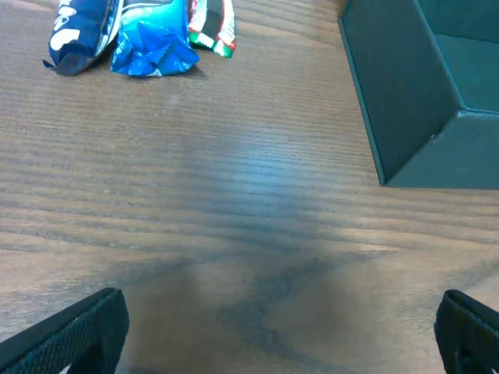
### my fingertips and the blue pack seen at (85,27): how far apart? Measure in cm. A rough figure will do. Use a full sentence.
Distance from the claw tips to the blue pack seen at (85,27) is estimated at 21 cm.

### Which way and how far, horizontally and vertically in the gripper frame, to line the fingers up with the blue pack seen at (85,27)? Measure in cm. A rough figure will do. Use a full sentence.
The in-plane displacement from the gripper axis to the blue pack seen at (85,27) amounts to 12 cm to the left and 7 cm up.

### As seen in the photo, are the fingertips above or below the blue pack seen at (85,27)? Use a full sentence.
In the photo, the fingertips are below the blue pack seen at (85,27).

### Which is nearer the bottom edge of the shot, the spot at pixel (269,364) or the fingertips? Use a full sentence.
The spot at pixel (269,364) is nearer the bottom of the shot than the fingertips.

